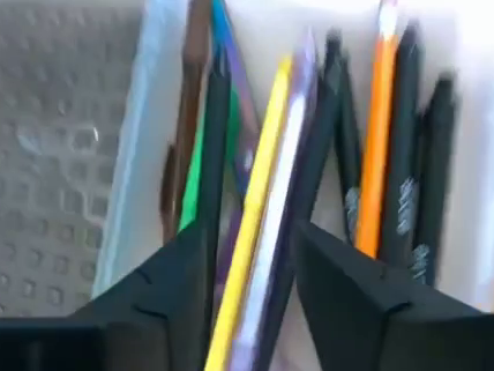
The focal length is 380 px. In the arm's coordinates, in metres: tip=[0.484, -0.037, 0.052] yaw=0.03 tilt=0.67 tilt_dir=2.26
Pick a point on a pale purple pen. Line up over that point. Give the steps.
Pale purple pen: pixel (247, 339)
Where the gripper would land: (289, 241)
Offset right in the image ≈ -0.015 m
Offset up in the image ≈ -0.035 m
Image right, in the arm's axes = (cos(yaw), sin(yaw)) = (cos(0.03), sin(0.03)) = (1.000, 0.030)
Image up, in the arm's axes = (-sin(yaw), cos(yaw)) = (-0.030, 1.000)
Move = offset right × image right + offset up × image up = -0.015 × (1.000, 0.030) + (-0.035) × (-0.030, 1.000) = (-0.014, -0.035) m
Target = tip + move = (0.484, -0.037) + (-0.014, -0.035) = (0.470, -0.072) m
Distance to move = √((-0.014)² + (-0.035)²) = 0.038 m
Lined up before the move (within 0.02 m)? 0.038 ≥ 0.02, so no
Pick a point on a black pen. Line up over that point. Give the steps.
Black pen: pixel (439, 118)
Where the gripper would land: (289, 241)
Offset right in the image ≈ 0.052 m
Offset up in the image ≈ 0.045 m
Image right, in the arm's axes = (cos(yaw), sin(yaw)) = (cos(0.03), sin(0.03)) = (1.000, 0.030)
Image up, in the arm's axes = (-sin(yaw), cos(yaw)) = (-0.030, 1.000)
Move = offset right × image right + offset up × image up = 0.052 × (1.000, 0.030) + 0.045 × (-0.030, 1.000) = (0.051, 0.047) m
Target = tip + move = (0.484, -0.037) + (0.051, 0.047) = (0.535, 0.010) m
Distance to move = √(0.051² + 0.047²) = 0.069 m
Lined up before the move (within 0.02 m)? 0.069 ≥ 0.02, so no
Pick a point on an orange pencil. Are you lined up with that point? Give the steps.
Orange pencil: pixel (378, 131)
Where the gripper would land: (289, 241)
Offset right in the image ≈ 0.031 m
Offset up in the image ≈ 0.041 m
Image right, in the arm's axes = (cos(yaw), sin(yaw)) = (cos(0.03), sin(0.03)) = (1.000, 0.030)
Image up, in the arm's axes = (-sin(yaw), cos(yaw)) = (-0.030, 1.000)
Move = offset right × image right + offset up × image up = 0.031 × (1.000, 0.030) + 0.041 × (-0.030, 1.000) = (0.030, 0.042) m
Target = tip + move = (0.484, -0.037) + (0.030, 0.042) = (0.514, 0.005) m
Distance to move = √(0.030² + 0.042²) = 0.052 m
Lined up (within 0.02 m)? 0.052 ≥ 0.02, so no
